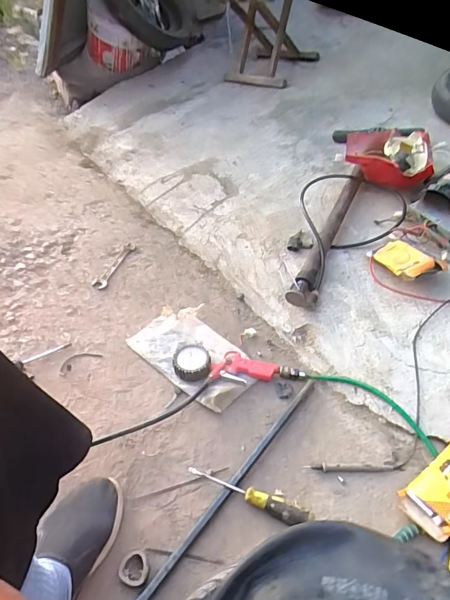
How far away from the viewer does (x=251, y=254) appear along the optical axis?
1050mm

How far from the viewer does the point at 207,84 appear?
2.057m

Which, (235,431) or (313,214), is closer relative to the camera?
(235,431)

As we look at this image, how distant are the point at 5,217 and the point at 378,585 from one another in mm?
1265

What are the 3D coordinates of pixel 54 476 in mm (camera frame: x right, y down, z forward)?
(-197, 204, 477)

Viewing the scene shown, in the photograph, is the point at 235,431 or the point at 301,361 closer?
the point at 235,431

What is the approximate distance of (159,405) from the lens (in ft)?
2.511

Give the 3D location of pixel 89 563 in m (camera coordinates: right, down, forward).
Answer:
(-0.181, 0.353, 0.553)

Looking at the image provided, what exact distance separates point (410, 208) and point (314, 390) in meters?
0.528

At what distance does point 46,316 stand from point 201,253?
41.1 cm

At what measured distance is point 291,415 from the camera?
748 millimetres

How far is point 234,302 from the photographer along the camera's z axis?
956 millimetres

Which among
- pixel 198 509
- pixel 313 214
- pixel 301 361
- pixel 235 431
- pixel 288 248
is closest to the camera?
pixel 198 509

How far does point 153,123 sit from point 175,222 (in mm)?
736

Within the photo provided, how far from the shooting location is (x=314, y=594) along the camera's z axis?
45.5 centimetres

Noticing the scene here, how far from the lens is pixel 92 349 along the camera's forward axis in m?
0.871

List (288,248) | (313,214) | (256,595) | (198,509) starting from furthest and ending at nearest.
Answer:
(313,214) → (288,248) → (198,509) → (256,595)

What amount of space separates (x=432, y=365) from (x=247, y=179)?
2.604 feet

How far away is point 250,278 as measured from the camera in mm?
1006

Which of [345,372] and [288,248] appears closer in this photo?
[345,372]

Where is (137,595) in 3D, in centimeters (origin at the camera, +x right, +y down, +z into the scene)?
(-11.6, 39.1, 54.7)

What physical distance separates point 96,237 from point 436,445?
3.111 feet

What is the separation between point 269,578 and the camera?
470 mm
